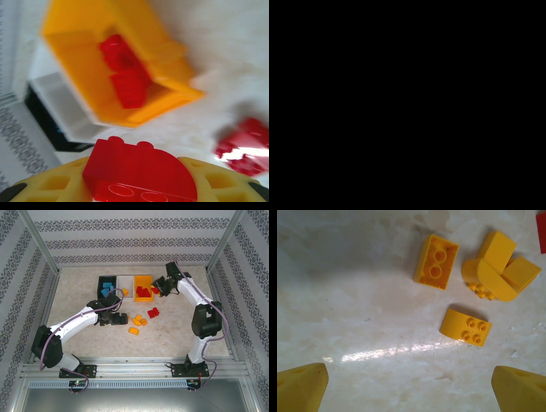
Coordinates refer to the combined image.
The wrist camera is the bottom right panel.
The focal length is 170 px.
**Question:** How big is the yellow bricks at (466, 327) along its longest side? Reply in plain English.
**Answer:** My estimate is 6 cm.

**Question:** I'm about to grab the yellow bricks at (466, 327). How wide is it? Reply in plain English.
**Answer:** Approximately 3 cm.

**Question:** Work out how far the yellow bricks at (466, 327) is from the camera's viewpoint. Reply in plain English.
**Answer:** Roughly 19 cm from the viewpoint.

